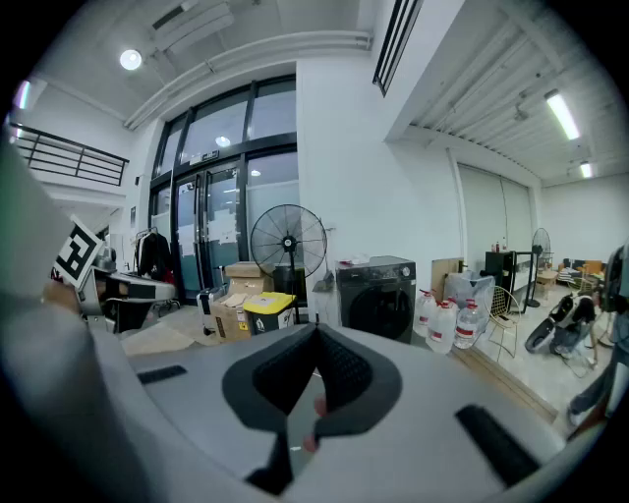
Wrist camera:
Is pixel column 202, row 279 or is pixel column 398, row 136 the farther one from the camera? Pixel column 202, row 279
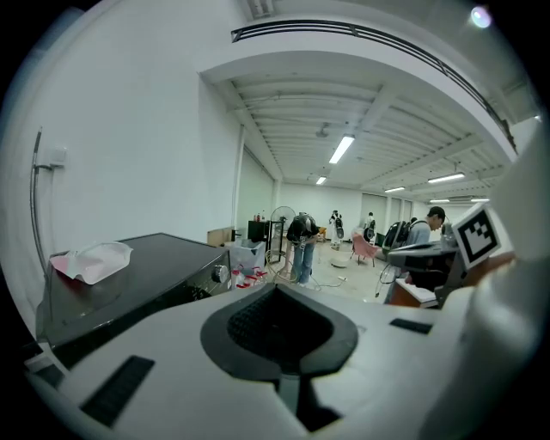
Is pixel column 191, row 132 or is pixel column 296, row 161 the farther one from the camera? Pixel column 296, row 161
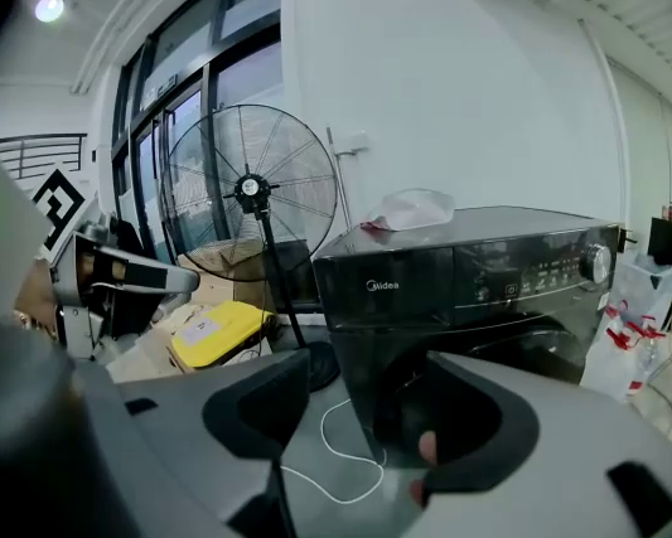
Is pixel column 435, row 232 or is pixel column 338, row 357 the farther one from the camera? Pixel column 338, row 357
